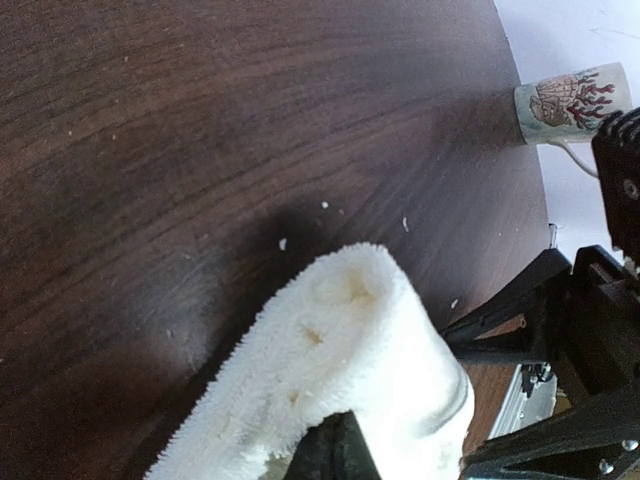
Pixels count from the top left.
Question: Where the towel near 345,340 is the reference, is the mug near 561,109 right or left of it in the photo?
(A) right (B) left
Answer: A

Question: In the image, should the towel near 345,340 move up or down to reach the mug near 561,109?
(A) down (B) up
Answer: B

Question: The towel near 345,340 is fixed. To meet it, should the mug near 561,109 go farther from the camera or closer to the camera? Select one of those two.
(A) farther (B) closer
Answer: B

